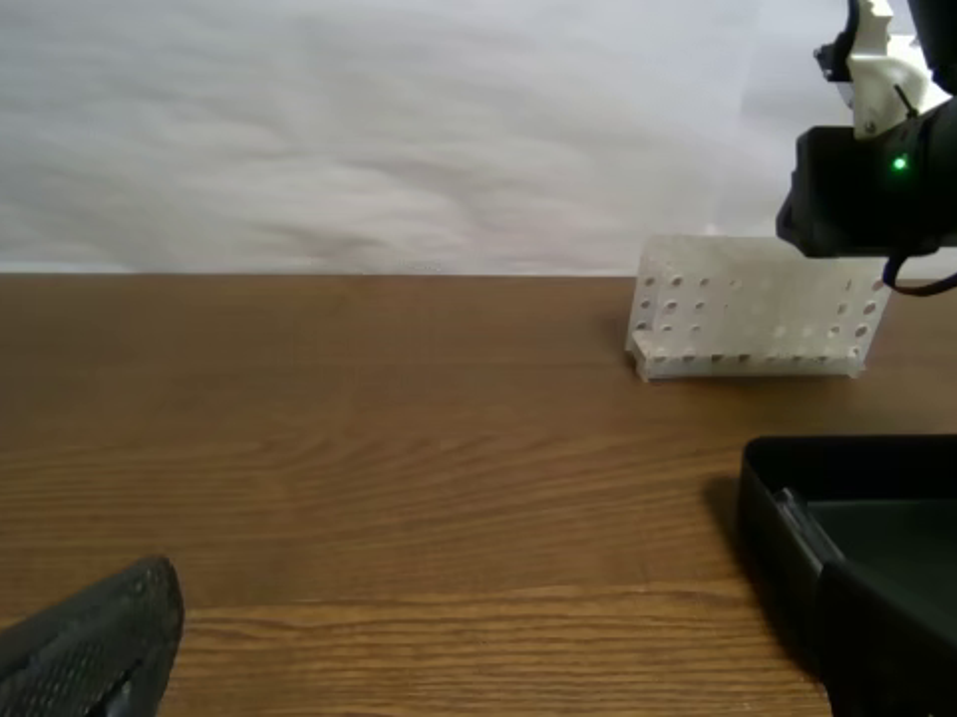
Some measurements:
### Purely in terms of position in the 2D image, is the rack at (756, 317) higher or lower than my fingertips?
higher

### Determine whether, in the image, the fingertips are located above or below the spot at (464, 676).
above

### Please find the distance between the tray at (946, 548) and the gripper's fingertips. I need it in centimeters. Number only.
35.2

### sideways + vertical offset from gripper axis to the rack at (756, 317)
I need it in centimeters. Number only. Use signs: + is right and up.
18.3, -10.7

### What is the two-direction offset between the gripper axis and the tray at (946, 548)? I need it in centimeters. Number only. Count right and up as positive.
23.7, -16.8

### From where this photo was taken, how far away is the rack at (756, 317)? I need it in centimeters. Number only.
47.1

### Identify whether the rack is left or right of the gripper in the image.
right

